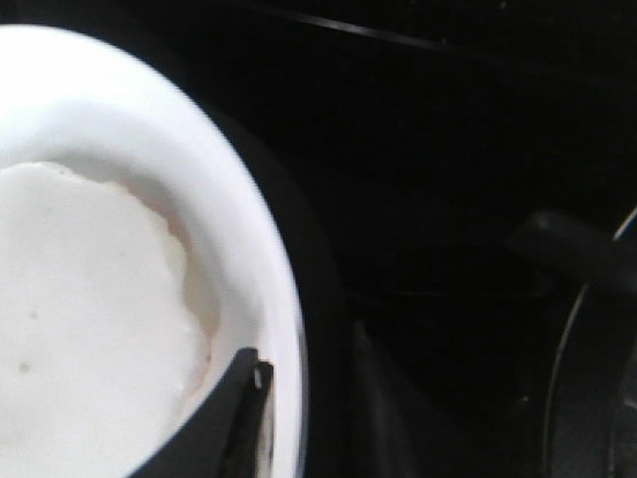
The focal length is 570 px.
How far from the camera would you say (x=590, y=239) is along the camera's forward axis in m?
0.106

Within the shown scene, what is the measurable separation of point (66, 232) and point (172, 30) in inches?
2.63

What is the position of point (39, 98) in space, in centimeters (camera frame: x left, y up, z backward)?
(7.3, 3.7, -14.7)

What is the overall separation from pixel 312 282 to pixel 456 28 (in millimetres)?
75

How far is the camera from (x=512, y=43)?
14.3cm

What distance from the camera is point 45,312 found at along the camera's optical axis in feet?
0.479

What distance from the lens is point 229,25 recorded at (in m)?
0.162

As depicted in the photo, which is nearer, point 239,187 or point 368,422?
point 368,422

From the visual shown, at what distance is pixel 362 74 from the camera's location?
0.152 m

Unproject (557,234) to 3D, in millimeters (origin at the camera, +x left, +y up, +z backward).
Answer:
(-43, 1, -105)

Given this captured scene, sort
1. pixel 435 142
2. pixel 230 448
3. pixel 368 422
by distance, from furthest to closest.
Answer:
pixel 435 142 > pixel 368 422 > pixel 230 448

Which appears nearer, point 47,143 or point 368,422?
point 368,422

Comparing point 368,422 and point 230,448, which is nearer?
point 230,448

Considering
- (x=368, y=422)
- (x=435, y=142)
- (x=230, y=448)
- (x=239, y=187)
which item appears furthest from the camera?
(x=435, y=142)

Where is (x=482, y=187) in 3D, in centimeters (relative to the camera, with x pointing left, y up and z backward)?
(-4.1, 1.3, -14.2)

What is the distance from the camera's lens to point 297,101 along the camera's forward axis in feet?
0.513

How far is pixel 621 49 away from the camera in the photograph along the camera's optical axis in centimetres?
13.8

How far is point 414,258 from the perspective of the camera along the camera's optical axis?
14.5cm

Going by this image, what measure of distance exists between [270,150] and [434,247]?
2.04 inches

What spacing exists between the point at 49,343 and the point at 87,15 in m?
0.101

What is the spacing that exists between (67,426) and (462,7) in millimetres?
145

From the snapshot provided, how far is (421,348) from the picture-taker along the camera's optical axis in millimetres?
142

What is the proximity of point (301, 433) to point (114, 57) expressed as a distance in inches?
3.69
